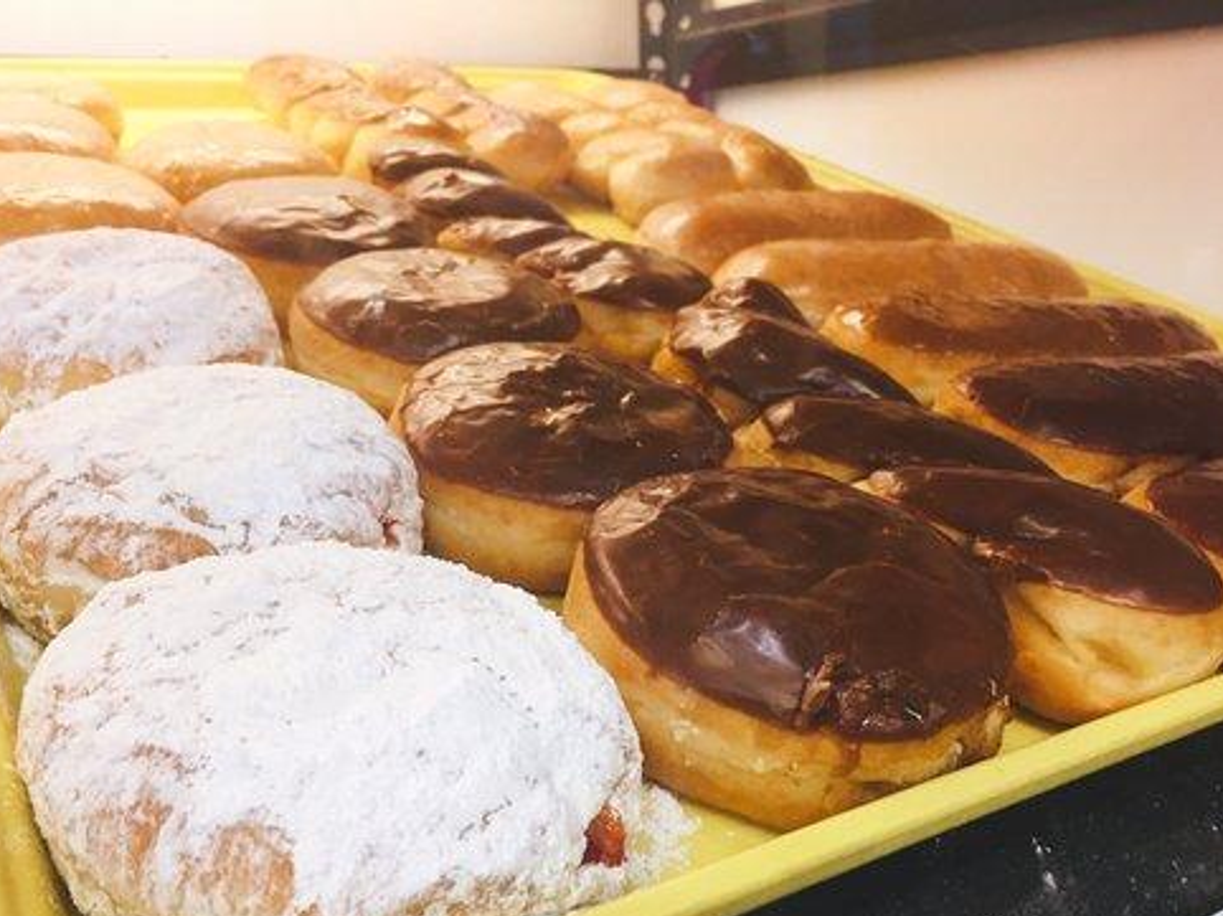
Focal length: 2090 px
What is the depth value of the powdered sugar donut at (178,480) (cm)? 43.5 centimeters
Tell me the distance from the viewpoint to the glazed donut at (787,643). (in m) 0.399 meters
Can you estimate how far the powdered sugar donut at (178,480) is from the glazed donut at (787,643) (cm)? 13.2 centimeters
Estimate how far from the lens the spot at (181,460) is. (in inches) 17.3 inches
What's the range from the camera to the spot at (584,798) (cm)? 37.3 centimeters
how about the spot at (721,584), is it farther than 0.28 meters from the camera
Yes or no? yes
